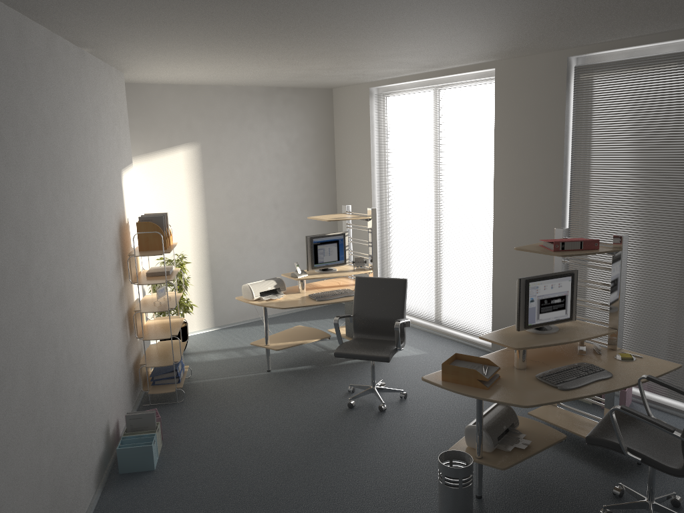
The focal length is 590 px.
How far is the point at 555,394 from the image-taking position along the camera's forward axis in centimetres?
355

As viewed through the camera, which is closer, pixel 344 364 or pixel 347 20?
pixel 347 20

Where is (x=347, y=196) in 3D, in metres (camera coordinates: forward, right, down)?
(8.11, 0.08, -0.82)

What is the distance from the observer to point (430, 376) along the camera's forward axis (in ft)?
12.8

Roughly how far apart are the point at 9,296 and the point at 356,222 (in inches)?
219

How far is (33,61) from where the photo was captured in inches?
130

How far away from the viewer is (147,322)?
567cm

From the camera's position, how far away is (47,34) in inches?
140

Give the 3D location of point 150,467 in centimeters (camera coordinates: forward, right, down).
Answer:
(424, -137, 151)

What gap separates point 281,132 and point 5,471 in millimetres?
5708

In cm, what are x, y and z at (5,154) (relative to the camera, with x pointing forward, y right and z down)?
(284, -162, -49)

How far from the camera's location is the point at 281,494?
389 cm

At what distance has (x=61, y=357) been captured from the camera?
11.4 ft

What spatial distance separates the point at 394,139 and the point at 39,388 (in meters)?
5.18

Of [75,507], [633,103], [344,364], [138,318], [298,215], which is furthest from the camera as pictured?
[298,215]

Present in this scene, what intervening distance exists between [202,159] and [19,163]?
4162 mm

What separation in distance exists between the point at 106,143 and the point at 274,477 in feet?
9.67

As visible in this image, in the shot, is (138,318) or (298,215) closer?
(138,318)

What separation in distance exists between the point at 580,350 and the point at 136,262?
382cm

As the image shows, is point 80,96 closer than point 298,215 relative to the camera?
Yes

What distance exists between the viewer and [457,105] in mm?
6509

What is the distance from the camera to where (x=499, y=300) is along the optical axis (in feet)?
20.2

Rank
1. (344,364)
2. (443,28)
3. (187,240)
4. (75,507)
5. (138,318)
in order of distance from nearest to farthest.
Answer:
1. (75,507)
2. (443,28)
3. (138,318)
4. (344,364)
5. (187,240)
